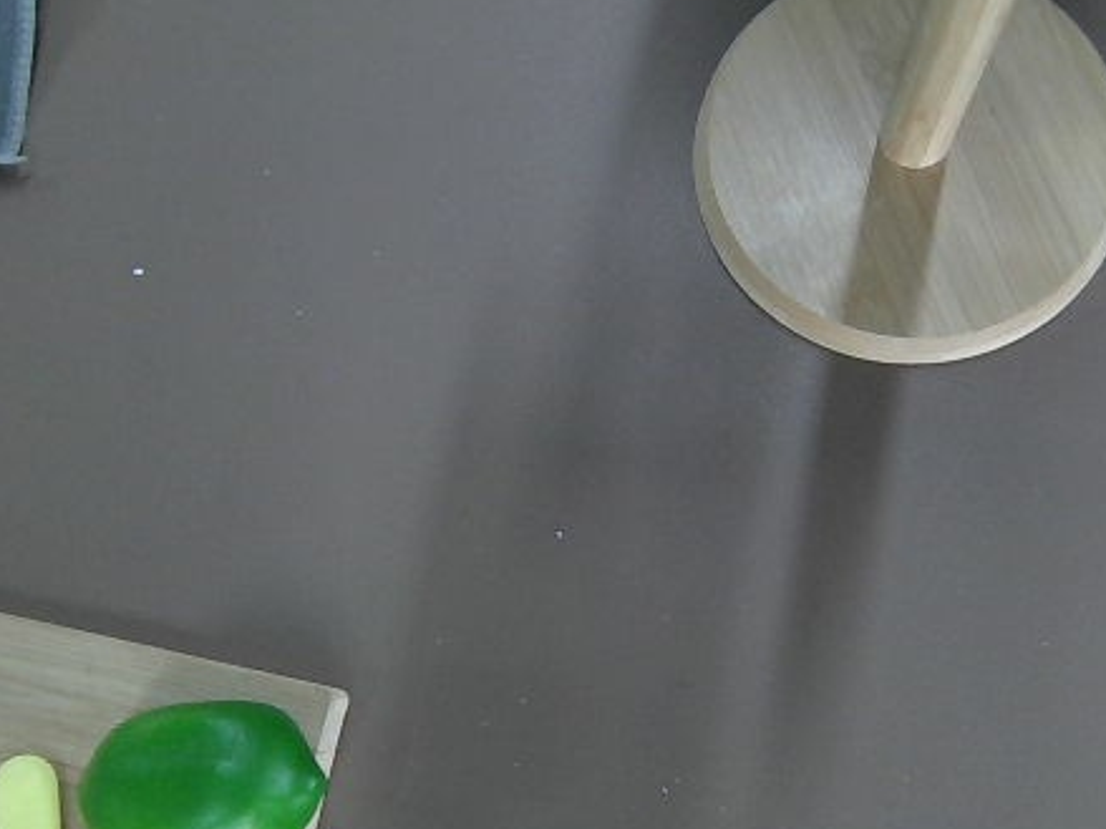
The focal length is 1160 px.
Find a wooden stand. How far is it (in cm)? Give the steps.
Location: (913, 129)
Edge pixels: (720, 256), (1101, 65)
Apparent size = sqrt((1101 - 720)^2 + (256 - 65)^2) = 426 px
True size ≈ 14.7 cm
Distance from the camera = focal length * true size / apparent size = 1160 * 14.7 / 426 = 40.0 cm
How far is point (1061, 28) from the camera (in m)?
0.404
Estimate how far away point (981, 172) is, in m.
0.397
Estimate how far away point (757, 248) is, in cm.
39.6
